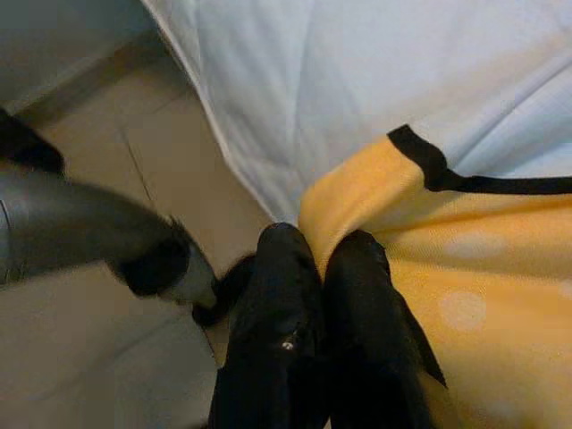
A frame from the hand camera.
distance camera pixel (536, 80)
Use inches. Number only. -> 3.2
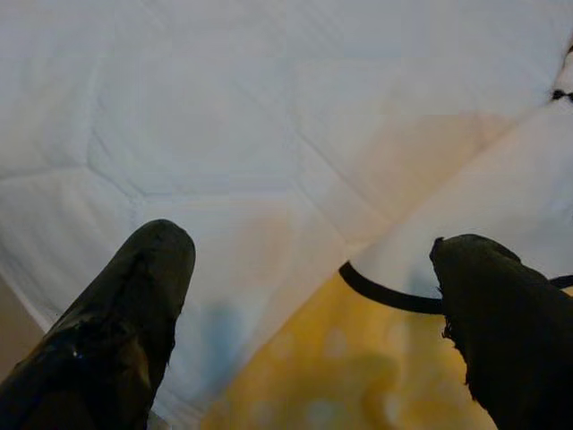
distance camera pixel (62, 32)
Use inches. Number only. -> 8.3
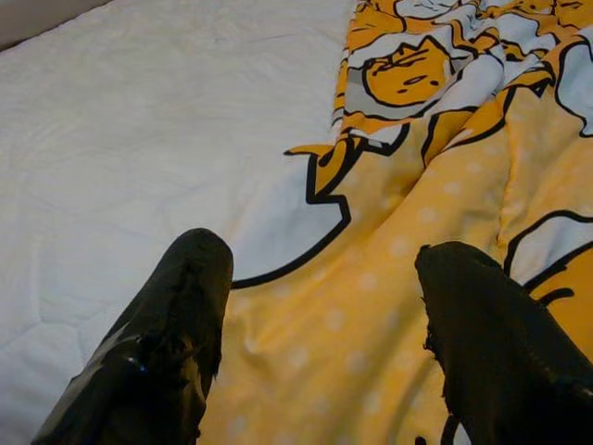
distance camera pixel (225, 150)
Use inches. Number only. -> 15.9
